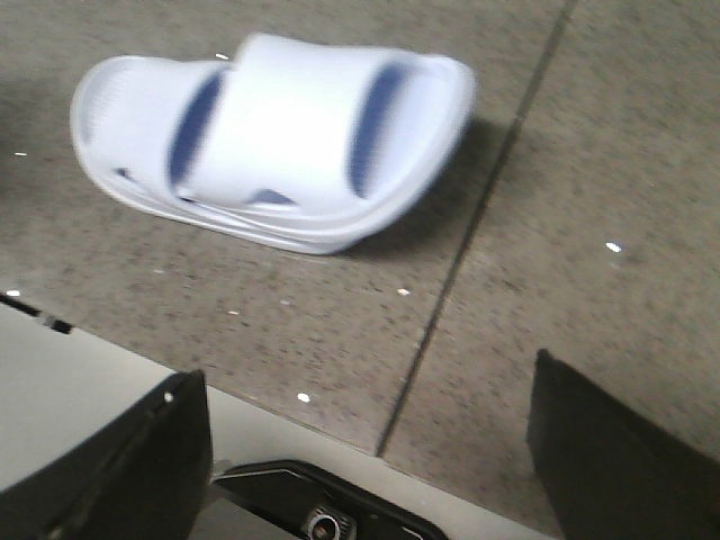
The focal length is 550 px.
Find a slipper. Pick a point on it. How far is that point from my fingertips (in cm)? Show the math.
Where the fingertips would meet: pixel (370, 408), depth ≈ 11.7 cm
Slipper: pixel (296, 146), depth ≈ 26.4 cm
Ahead = object depth − fingertip depth = 26.4 − 11.7 = 14.7 cm
Right of the fingertips ≈ -3.2 cm
Down from the fingertips ≈ -8.4 cm
Total distance = √(ahead² + right² + down²) = √(14.7² + (-3.2)² + (-8.4)²) = 17.2 cm
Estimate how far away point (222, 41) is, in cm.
42.0
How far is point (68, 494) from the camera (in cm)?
7.2
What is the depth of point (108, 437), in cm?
8.7
